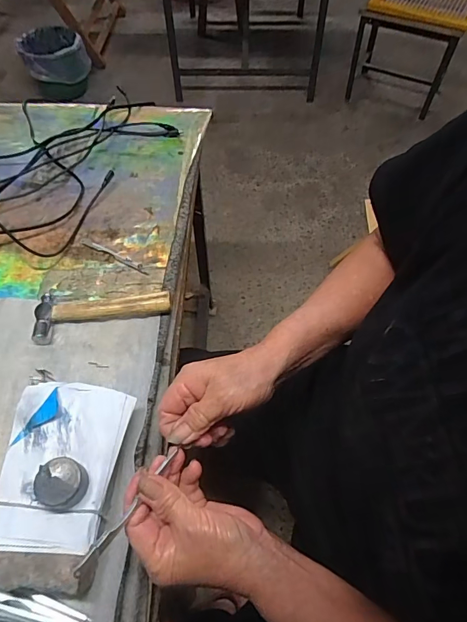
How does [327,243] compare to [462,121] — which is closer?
[462,121]

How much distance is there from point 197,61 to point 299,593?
173.2cm

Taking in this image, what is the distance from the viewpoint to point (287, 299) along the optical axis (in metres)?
1.124

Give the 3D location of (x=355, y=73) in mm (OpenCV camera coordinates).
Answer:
(420, -817, 1448)

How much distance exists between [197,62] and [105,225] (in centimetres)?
130.5

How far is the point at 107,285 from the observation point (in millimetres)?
514

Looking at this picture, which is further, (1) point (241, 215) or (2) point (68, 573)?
(1) point (241, 215)

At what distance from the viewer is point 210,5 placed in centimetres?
166.4

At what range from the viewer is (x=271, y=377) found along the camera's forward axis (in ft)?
1.096

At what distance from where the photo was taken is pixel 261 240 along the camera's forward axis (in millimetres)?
1228

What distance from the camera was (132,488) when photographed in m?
0.295

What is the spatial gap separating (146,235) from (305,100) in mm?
1224

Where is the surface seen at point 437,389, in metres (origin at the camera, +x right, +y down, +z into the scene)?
(0.119, 0.046, 0.241)

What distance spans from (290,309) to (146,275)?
639mm

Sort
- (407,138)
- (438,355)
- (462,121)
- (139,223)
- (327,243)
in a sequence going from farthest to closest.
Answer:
(407,138), (327,243), (139,223), (462,121), (438,355)

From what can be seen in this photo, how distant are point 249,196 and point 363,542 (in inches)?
45.49

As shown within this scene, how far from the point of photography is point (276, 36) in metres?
1.685

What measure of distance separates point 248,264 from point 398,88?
0.886 meters

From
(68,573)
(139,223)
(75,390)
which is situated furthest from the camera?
(139,223)

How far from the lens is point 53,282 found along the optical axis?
0.518 metres

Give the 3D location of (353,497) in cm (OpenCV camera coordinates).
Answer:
(8.6, 13.3, 29.0)

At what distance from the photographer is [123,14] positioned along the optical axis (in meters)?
1.765

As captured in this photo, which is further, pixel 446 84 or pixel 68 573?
pixel 446 84
